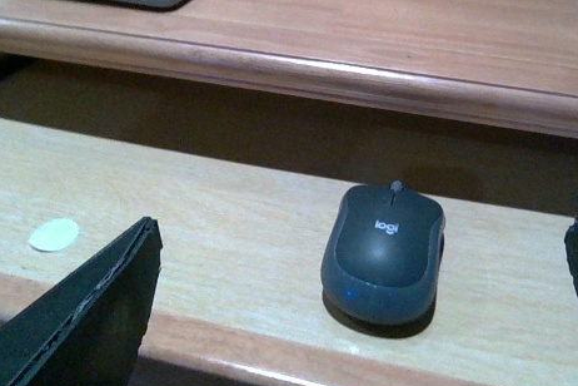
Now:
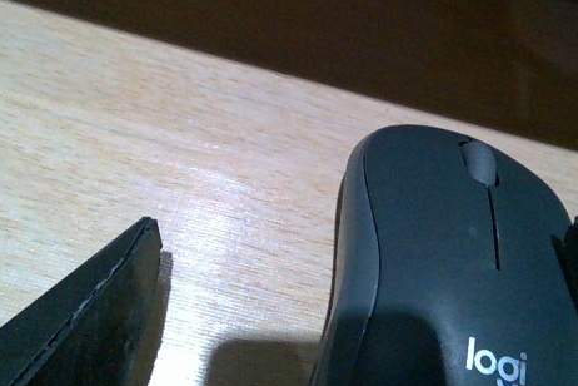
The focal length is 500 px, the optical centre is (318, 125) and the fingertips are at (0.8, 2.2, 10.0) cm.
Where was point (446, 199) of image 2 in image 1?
[377, 195]
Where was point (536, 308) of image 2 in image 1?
[407, 215]
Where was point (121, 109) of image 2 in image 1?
[245, 191]
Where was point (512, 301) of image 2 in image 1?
[397, 214]
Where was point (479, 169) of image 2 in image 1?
[394, 186]
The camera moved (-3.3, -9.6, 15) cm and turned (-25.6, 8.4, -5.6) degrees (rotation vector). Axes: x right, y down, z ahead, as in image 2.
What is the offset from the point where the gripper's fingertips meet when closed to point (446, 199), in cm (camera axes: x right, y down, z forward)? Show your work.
Match in image 1: (377, 195)
Lens distortion: small
With the camera's turn undone = (377, 195) rotated by (25.6, -8.4, 5.6) degrees = (307, -32)
Disparity in y = -32 - 199 = -231 px
Pixels from centre = -32 - 125 = -157 px
Depth = (focal length × move down - pixels from centre × move ahead) / disparity = (500 × (-9.6) - (-157) × 15) / (-231) = (-4800 - (-2355)) / (-231) = -2445 / (-231) = 10.6 cm
Right of the camera = (x - centre x) × depth / focal length = (446 - 318) × 10.6 / 500 = 2.7 cm
Down from the camera = (y - centre y) × depth / focal length = (199 - 125) × 10.6 / 500 = 1.6 cm
Offset = (right, down, depth) - fingertips = (2.7, 1.6, 10.6) - (0.8, 2.2, 10.0) = (1.9, -0.6, 0.6) cm
Between the fingers? maybe
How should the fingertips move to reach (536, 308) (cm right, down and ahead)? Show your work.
Match in image 1: (407, 215)
Lens distortion: small
With the camera's turn undone = (407, 215) rotated by (25.6, -8.4, 5.6) degrees = (335, -8)
Disparity in y = -8 - 308 = -316 px
Pixels from centre = -8 - 125 = -133 px
Depth = (focal length × move down - pixels from centre × move ahead) / disparity = (500 × (-9.6) - (-133) × 15) / (-316) = (-4800 - (-1995)) / (-316) = -2805 / (-316) = 8.9 cm
Right of the camera = (x - centre x) × depth / focal length = (536 - 318) × 8.9 / 500 = 3.9 cm
Down from the camera = (y - centre y) × depth / focal length = (308 - 125) × 8.9 / 500 = 3.3 cm
Offset = (right, down, depth) - fingertips = (3.9, 3.3, 8.9) - (0.8, 2.2, 10.0) = (3.1, 1.1, -1.1) cm
Between the fingers? maybe
